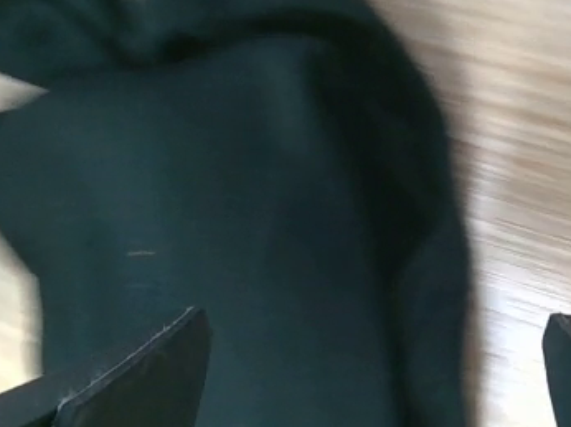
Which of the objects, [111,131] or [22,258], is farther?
[22,258]

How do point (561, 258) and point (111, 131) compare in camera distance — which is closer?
point (561, 258)

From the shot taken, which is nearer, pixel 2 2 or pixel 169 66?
pixel 169 66

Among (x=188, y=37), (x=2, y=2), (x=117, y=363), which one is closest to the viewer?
(x=117, y=363)

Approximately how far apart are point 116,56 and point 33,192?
0.048m

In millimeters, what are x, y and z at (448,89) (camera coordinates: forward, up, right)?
(167, 33, 43)

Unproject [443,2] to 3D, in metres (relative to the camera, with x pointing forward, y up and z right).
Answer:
(0.162, 0.053, 0.040)

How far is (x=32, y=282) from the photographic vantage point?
0.747 feet

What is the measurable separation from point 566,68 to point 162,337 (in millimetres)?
111

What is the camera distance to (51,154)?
0.657 ft

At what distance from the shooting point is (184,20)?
181mm

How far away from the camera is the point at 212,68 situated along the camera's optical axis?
0.172m

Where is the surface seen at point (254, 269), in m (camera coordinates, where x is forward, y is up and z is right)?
(0.178, -0.015, -0.008)

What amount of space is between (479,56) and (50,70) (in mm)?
134

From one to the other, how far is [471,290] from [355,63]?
0.234 feet

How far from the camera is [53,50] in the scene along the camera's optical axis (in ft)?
0.693

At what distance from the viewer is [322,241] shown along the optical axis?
0.171 metres

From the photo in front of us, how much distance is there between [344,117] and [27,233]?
113 mm

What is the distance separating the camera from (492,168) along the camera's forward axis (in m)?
0.167

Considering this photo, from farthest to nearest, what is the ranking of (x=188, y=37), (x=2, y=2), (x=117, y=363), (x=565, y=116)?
1. (x=2, y=2)
2. (x=188, y=37)
3. (x=565, y=116)
4. (x=117, y=363)

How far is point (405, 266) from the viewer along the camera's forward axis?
0.175 m

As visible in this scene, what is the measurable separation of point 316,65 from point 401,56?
0.023 m

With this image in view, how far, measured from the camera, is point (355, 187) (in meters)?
0.168
